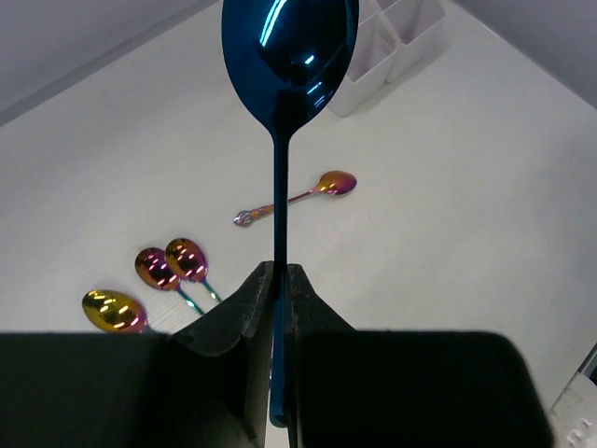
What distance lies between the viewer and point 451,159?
0.493 metres

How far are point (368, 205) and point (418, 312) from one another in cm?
14.1

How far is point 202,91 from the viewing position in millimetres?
504

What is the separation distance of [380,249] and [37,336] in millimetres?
429

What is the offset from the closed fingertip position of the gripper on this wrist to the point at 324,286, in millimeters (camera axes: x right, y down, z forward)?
(40, 48, 274)

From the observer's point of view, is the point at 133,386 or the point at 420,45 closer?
the point at 133,386

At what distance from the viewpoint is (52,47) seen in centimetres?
47.5

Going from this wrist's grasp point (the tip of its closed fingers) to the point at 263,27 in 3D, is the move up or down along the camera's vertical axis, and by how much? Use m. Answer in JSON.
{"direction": "up", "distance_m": 0.075}

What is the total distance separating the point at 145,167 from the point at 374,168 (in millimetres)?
295

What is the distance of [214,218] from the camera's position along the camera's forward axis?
0.442 m

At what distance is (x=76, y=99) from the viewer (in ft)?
1.594

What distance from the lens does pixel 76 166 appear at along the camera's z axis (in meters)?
0.453

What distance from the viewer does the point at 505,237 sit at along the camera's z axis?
18.09 inches

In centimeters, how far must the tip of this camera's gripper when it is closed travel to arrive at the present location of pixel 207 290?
28.4

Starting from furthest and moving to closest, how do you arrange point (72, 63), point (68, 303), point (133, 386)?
point (72, 63) > point (68, 303) > point (133, 386)

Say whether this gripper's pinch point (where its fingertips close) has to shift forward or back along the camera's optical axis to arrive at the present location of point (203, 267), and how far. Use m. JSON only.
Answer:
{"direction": "forward", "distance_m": 0.261}

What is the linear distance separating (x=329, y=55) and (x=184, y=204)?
37.1 centimetres

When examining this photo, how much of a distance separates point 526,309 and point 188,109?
1.629ft

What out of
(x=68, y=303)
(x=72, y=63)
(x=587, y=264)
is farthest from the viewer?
(x=72, y=63)

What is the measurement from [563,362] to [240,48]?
1.608ft

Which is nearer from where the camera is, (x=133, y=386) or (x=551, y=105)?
(x=133, y=386)

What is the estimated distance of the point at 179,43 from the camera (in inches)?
20.82

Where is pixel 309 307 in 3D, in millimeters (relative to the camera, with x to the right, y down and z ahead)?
(4, 20, 95)

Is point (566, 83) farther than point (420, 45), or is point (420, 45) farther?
point (566, 83)

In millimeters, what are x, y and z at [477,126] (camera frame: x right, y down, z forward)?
(260, -147, 515)

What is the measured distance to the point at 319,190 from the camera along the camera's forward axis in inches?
17.97

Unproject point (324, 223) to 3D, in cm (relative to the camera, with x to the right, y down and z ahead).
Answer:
(3.6, -0.8, 45.0)
